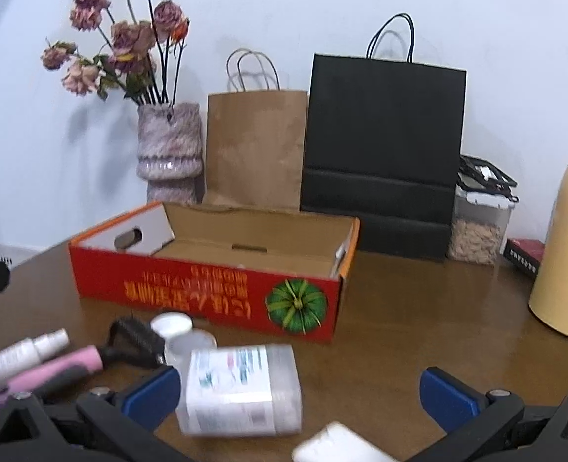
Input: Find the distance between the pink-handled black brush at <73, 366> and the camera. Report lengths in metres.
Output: I'd estimate 0.256 metres.
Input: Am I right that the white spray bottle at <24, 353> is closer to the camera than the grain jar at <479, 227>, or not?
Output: Yep
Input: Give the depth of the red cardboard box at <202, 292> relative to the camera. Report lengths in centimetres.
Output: Depth: 35.7 centimetres.
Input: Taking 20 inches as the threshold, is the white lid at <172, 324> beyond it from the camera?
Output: Nope
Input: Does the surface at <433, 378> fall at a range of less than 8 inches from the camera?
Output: Yep
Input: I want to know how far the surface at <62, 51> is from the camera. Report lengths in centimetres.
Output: Roughly 61.1 centimetres from the viewpoint.
